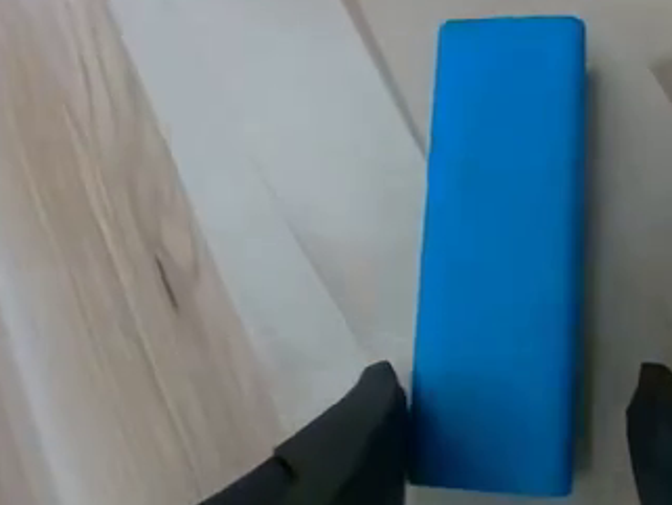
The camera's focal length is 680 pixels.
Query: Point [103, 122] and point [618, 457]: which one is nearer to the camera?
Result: point [618, 457]
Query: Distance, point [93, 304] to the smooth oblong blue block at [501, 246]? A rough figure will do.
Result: approximately 8 cm
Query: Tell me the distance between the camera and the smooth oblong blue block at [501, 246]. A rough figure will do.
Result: approximately 10 cm
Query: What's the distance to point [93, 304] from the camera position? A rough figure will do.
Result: approximately 14 cm
